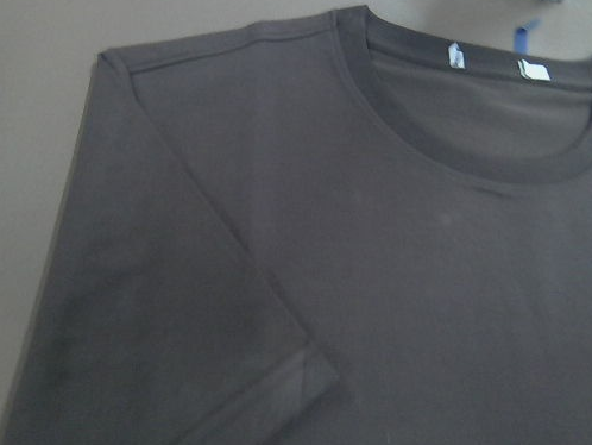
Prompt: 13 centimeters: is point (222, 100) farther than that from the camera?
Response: Yep.

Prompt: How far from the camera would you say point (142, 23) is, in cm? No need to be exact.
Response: Roughly 30 centimeters.

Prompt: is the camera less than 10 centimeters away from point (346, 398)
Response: Nope.

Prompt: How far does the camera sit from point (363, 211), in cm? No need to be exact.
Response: Roughly 29 centimeters.

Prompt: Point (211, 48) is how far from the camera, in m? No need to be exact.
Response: Roughly 0.31 meters.

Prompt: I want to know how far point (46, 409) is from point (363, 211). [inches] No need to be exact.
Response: Roughly 7 inches.

